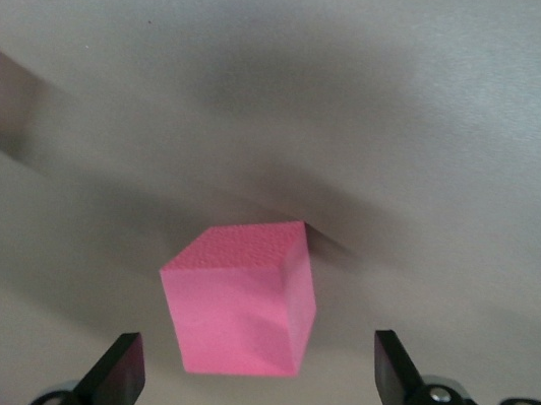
<question>How far back from the lens is the red block near (241, 298) in mm?</question>
<answer>~183 mm</answer>
<question>Tell me the distance between the camera and the surface at (503, 38). (in mm)</question>
<answer>~174 mm</answer>
<question>Is it more than 500 mm from the camera to the surface at (301, 292)?</question>
<answer>no</answer>
<question>Are the camera and the surface at (406, 258) less than 100 mm apart?</question>
<answer>no</answer>
<question>Calculate the distance from the surface at (301, 292) to the red block near (241, 298). (in mm)</question>
<answer>~40 mm</answer>
